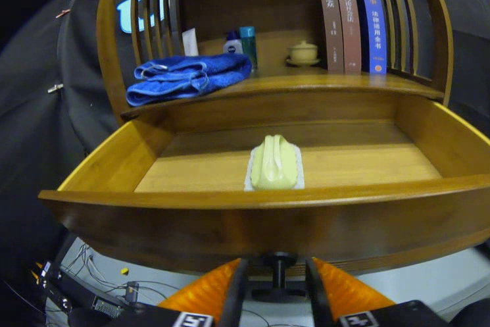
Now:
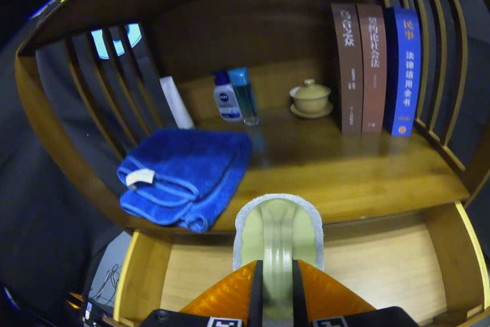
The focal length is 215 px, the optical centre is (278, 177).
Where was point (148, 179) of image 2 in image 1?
[162, 68]
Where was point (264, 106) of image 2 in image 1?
[264, 64]
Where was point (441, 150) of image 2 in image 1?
[411, 77]
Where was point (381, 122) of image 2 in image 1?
[360, 63]
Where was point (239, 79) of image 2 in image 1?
[247, 32]
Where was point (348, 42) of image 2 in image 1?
[330, 5]
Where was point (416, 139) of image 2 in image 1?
[391, 76]
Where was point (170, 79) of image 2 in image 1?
[192, 30]
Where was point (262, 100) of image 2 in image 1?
[262, 59]
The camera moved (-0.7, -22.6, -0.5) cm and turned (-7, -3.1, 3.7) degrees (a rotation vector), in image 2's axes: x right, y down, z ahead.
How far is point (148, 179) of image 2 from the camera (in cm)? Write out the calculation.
Same point in image 1: (162, 68)
Lens distortion: too large to triangulate
Depth by eye ≈ 26.0 cm
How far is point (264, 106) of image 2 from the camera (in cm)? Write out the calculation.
Same point in image 1: (264, 64)
Lens distortion: too large to triangulate
Depth by eye ≈ 48.5 cm
